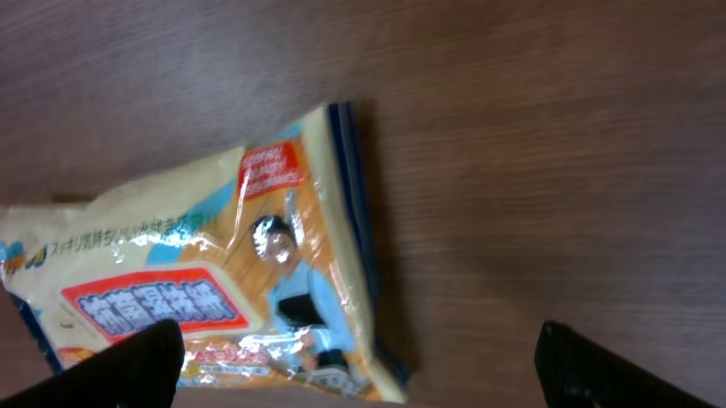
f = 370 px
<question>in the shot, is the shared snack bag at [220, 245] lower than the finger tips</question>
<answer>no</answer>
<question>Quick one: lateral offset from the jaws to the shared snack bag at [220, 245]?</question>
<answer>56mm left</answer>
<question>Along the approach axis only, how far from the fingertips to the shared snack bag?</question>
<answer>~55mm</answer>
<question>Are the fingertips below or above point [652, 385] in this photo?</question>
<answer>above</answer>
